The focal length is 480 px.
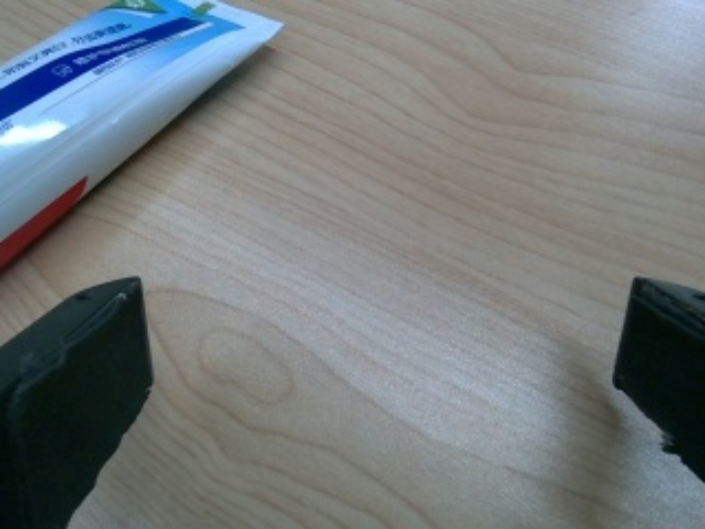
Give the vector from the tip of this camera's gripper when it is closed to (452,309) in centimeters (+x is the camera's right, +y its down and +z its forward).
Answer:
(1.8, 0.4, 0.2)

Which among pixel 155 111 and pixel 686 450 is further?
pixel 155 111

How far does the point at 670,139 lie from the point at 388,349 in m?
0.10

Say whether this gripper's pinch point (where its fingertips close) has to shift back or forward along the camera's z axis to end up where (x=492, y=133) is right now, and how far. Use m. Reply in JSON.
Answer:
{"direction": "forward", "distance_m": 0.027}

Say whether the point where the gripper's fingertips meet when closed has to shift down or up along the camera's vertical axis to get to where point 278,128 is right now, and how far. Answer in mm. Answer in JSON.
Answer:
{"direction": "up", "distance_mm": 47}

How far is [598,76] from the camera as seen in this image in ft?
0.49

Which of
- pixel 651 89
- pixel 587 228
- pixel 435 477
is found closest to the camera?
pixel 435 477

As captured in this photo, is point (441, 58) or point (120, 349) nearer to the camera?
point (120, 349)

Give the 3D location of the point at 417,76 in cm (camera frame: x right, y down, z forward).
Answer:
(2.0, -6.0, 15.2)

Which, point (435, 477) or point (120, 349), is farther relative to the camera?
point (435, 477)

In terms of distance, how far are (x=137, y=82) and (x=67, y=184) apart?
3.4 cm

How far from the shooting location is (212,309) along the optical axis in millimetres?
117

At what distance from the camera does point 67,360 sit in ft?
0.20

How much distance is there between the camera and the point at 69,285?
0.12 m

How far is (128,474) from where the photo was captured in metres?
0.10

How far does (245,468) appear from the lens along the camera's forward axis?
0.10 m

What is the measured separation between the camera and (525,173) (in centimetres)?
13.2

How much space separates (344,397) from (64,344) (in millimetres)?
60

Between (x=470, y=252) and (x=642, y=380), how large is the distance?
0.163 ft

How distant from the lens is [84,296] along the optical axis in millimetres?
77

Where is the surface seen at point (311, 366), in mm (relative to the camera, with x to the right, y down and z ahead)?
(-9, 23, 109)

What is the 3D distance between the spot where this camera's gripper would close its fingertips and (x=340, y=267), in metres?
0.01

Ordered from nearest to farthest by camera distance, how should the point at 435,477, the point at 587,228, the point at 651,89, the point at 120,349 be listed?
1. the point at 120,349
2. the point at 435,477
3. the point at 587,228
4. the point at 651,89

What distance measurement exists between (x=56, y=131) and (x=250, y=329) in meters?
0.07

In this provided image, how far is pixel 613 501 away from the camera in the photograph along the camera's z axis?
0.10 m

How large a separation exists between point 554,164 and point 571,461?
0.08m

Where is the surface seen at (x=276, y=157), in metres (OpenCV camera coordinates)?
(-0.022, -0.031, 0.139)
